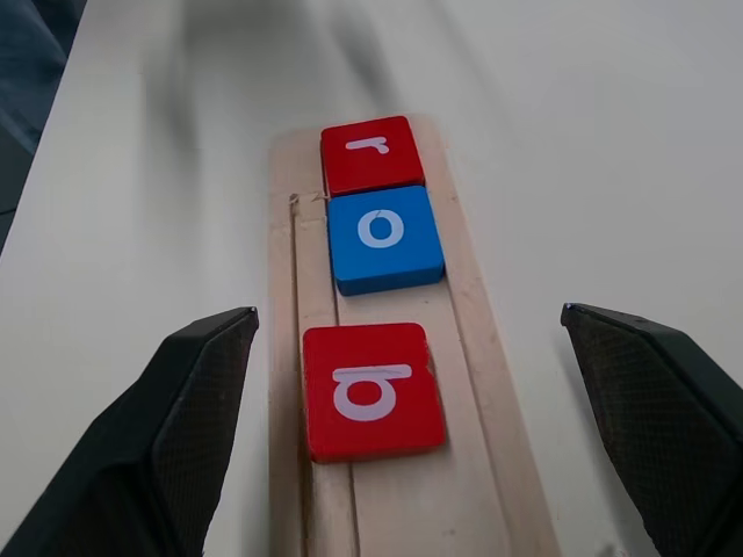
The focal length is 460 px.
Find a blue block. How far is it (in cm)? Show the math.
Position in the image: (386, 246)
Opposite edges: (331, 248), (436, 232)
Span in pixels = sqrt((436 - 331)^2 + (248 - 232)^2) = 106 px
True span: about 3.2 cm
Distance = focal length * true span / span in pixels = 460 * 3.2 / 106 = 13.9 cm
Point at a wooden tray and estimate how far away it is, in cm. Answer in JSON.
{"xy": [466, 499], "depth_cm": 10.8}
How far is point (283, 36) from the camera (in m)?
0.21
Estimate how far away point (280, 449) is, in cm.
11.6
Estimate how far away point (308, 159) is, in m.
0.17
